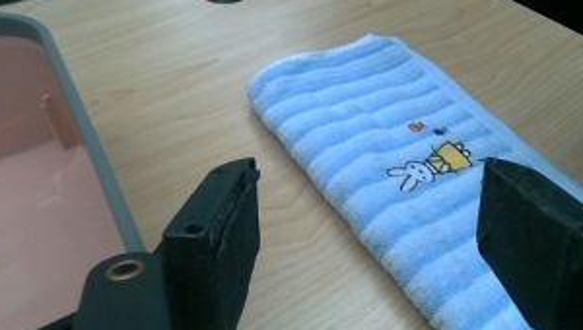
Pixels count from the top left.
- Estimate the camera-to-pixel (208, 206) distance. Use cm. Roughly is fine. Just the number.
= 8
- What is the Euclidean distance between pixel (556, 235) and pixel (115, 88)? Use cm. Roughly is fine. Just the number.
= 33
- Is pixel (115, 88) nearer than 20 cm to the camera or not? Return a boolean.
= false
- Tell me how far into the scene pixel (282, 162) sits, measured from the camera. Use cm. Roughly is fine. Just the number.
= 28
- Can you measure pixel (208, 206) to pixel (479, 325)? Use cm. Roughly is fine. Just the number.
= 16
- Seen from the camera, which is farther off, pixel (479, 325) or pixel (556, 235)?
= pixel (479, 325)
